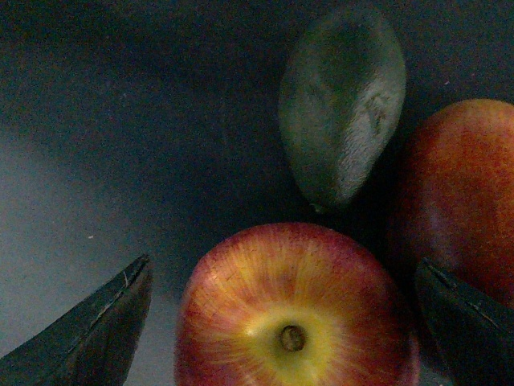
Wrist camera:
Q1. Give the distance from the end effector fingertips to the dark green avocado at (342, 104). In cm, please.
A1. 6.7 centimetres.

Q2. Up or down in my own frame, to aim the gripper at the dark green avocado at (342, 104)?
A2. Up.

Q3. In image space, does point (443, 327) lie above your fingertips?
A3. No.

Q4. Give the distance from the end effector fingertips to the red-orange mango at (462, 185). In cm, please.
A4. 7.3 centimetres.

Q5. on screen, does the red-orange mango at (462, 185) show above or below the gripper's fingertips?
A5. Above.

